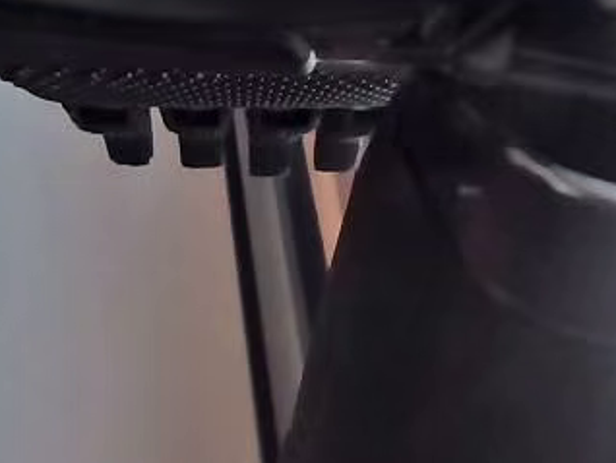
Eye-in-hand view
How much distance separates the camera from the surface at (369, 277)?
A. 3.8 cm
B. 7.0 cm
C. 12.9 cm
B
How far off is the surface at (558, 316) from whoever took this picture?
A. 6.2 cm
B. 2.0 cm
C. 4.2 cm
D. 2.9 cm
A
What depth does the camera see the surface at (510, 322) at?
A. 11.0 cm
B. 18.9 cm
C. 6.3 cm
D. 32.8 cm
C
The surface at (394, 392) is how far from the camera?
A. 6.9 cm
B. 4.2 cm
A
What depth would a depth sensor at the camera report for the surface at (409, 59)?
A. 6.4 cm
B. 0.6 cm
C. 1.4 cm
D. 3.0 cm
A
